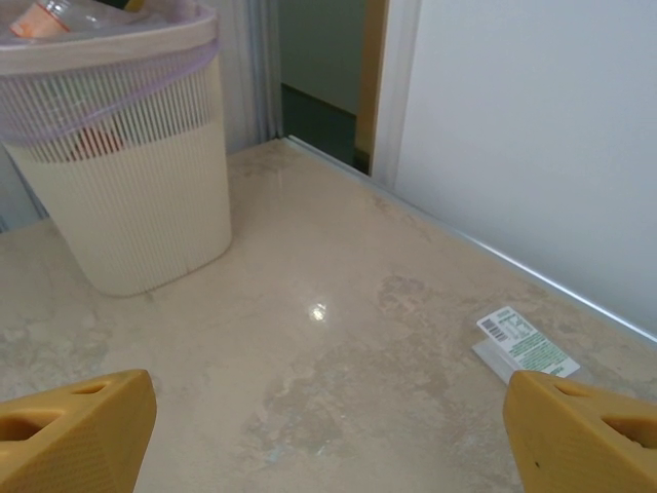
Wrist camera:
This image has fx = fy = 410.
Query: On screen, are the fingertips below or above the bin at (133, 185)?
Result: The fingertips appear below the bin at (133, 185) in the picture.
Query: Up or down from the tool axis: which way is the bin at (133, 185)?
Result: Go down.
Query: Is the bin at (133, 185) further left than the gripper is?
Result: yes
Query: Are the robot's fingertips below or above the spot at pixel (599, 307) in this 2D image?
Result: In the 2D image, the robot's fingertips are below the spot at pixel (599, 307).
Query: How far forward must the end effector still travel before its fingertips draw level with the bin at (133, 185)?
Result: I'd say 334 mm.
